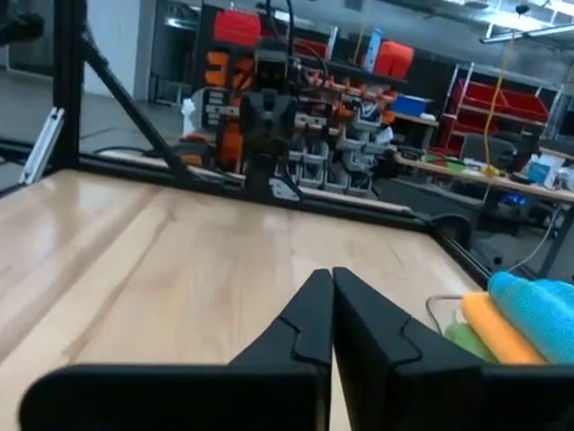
what's the real distance point <362, 168> to point <432, 38>
Give it in centimetres.
Roughly 340 centimetres.
Is point <362, 168> more distant from the camera than 100 centimetres? (Y/N)
Y
How much distance lies between point <547, 36> and point <464, 188>, point to point in centimetres?
About 364 centimetres, straight-line.
Compute the depth of point <432, 38> in camera coordinates. Give it in centimetres.
490 centimetres or so.
How far away does point <148, 23> sit from the point where this was shot in centimetres?
Point <148, 23> sits about 488 centimetres away.
